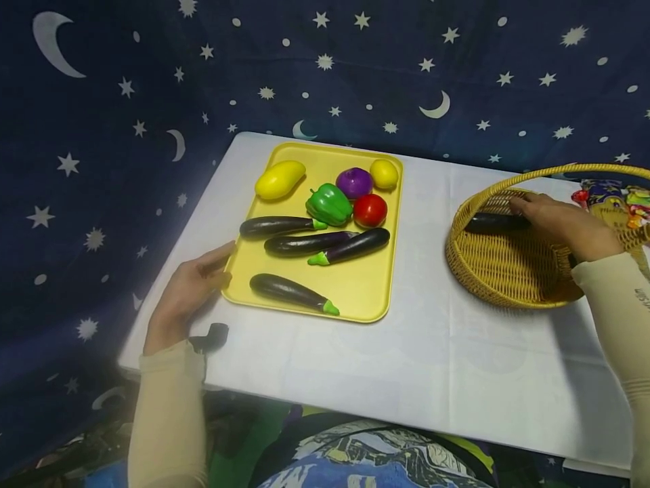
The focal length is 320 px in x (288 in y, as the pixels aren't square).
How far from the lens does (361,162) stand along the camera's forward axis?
2.284 feet

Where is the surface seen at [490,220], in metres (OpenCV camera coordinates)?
(0.319, -0.051, 0.590)

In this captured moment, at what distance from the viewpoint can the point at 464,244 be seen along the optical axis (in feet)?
2.01

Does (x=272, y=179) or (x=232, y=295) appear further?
(x=272, y=179)

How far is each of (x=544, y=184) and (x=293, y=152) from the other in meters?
0.59

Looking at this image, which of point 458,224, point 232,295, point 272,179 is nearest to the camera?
point 458,224

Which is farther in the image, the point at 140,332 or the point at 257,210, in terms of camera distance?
the point at 257,210

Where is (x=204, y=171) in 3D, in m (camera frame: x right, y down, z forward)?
(-0.258, -0.173, 0.697)

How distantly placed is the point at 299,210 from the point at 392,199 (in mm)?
199

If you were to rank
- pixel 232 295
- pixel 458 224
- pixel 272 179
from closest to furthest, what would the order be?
pixel 458 224 → pixel 232 295 → pixel 272 179

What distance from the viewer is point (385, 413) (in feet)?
1.60

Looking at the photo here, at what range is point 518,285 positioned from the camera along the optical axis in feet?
1.85

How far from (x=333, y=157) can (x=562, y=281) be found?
21.13 inches

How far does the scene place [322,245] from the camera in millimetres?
600

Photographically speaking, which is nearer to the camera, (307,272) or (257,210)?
(307,272)

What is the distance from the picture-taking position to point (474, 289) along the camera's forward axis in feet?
1.74

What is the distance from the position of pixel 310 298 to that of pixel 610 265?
0.44 meters

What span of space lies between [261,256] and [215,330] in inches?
6.30

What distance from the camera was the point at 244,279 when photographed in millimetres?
580

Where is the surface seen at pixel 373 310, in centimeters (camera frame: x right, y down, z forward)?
(8.7, 13.1, 55.7)

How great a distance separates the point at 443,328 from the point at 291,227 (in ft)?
1.13

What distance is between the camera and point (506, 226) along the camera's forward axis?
1.946 feet

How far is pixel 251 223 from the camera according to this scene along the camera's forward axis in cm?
61.7
